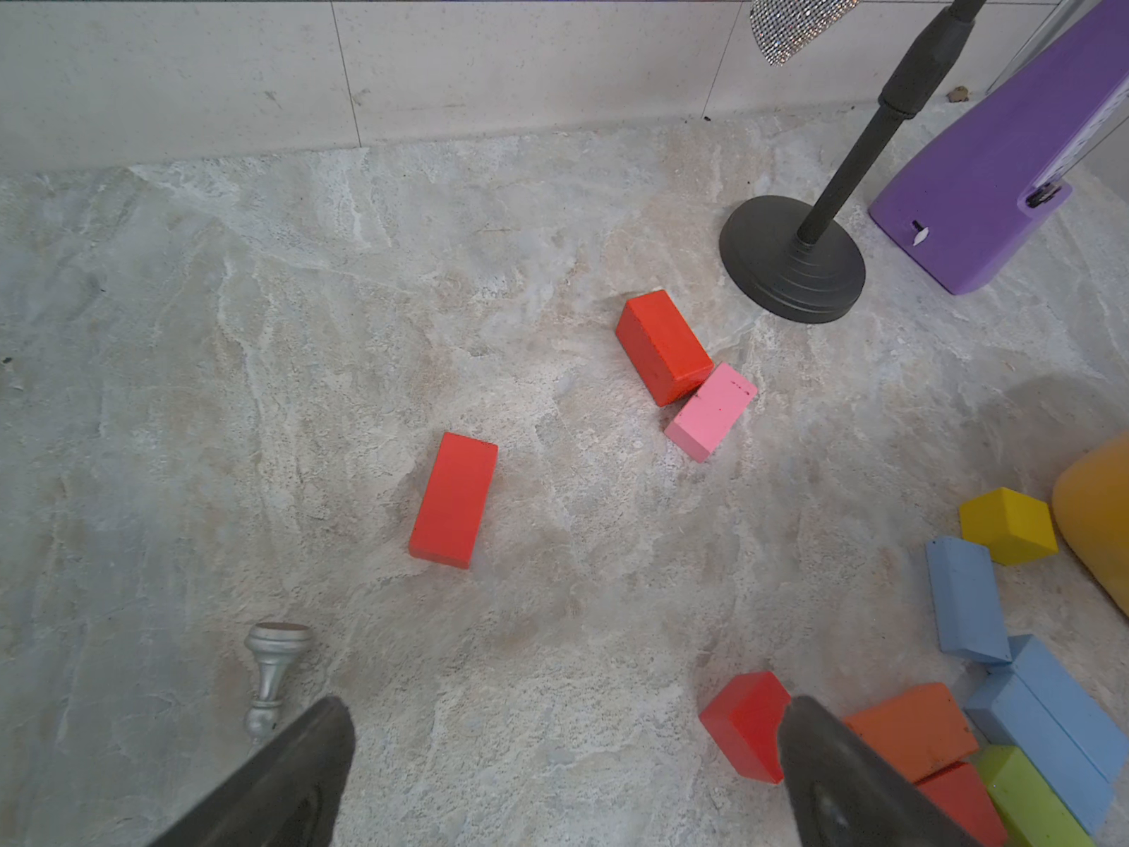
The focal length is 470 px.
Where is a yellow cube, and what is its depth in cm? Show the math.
Position in the image: (1004, 519)
Edges: (998, 488), (1015, 565)
Size in the image = √((1015 − 998)² + (565 − 488)²) = 79 px
Actual size ≈ 4.2 cm
Depth = focal length × actual size ÷ size in the image = 470 × 4.2 ÷ 79 = 25.0 cm
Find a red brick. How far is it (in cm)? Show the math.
Position in the image: (463, 469)
Edges: (437, 562), (469, 438)
Size in the image = √((469 − 437)² + (562 − 438)²) = 128 px
Actual size ≈ 5.8 cm
Depth = focal length × actual size ÷ size in the image = 470 × 5.8 ÷ 128 = 21.3 cm
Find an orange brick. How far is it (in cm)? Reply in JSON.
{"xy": [914, 728], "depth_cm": 21.6}
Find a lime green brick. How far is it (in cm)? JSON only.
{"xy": [1036, 819], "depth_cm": 20.9}
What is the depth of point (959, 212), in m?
0.353
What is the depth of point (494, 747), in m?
0.199
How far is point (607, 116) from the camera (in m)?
0.425
